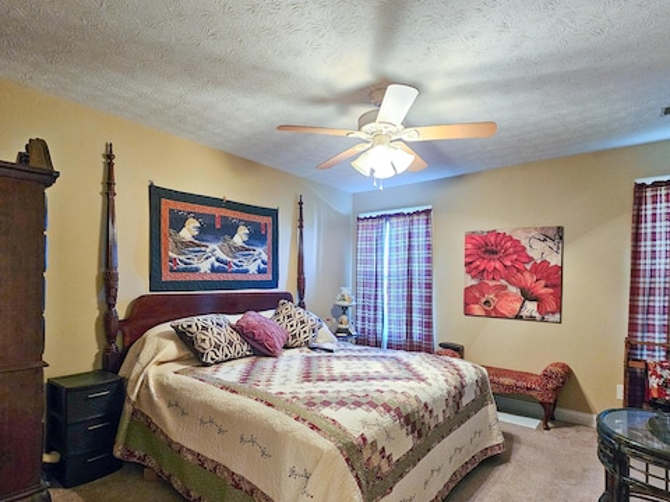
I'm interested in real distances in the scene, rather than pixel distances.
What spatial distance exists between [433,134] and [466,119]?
76 centimetres

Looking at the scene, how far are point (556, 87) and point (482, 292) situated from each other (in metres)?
2.29

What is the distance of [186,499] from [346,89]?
274 cm

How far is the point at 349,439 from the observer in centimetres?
163

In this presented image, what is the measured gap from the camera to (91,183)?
295 centimetres

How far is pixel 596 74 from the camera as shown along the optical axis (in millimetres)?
2347

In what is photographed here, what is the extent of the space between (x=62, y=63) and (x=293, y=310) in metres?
2.53

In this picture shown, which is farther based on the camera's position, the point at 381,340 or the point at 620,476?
the point at 381,340

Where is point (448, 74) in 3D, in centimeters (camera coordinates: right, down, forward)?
(68, -104, 237)

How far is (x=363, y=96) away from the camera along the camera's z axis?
2661 mm

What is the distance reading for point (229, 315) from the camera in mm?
3568

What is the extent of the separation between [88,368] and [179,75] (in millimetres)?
2186

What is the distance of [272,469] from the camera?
1704mm

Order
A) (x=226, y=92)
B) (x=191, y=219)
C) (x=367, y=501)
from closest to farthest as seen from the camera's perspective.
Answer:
(x=367, y=501)
(x=226, y=92)
(x=191, y=219)

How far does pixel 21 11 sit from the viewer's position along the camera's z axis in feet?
6.18

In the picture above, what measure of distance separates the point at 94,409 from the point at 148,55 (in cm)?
225

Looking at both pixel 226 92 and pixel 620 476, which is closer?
pixel 620 476

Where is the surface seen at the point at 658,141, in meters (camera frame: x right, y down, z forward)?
(2.80, -0.93, 3.40)

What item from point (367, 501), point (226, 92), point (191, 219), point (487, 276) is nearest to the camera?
point (367, 501)

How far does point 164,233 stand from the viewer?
3.35 metres

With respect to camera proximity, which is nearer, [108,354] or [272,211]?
[108,354]

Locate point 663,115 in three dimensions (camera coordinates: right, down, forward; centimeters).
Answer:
(240, -98, 288)

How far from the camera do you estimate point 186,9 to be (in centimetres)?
185
